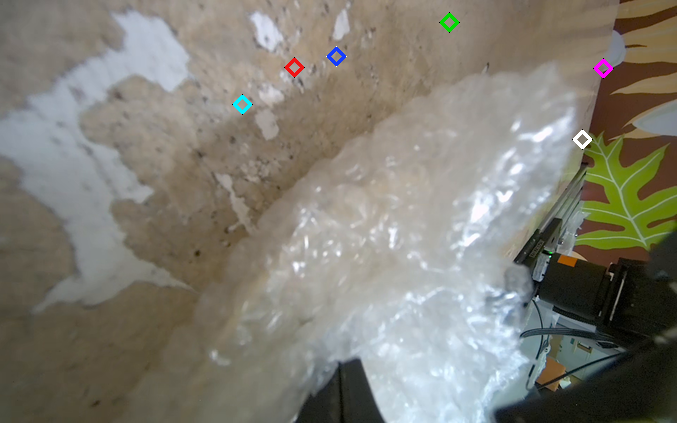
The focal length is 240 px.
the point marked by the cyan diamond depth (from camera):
6.4 cm
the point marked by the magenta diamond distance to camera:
40.2 cm
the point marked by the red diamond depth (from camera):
7.1 cm
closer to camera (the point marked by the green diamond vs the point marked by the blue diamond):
the point marked by the blue diamond
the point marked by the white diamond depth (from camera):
40.7 cm
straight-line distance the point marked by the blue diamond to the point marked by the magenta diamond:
58.5 cm
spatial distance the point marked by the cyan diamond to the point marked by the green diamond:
10.6 cm
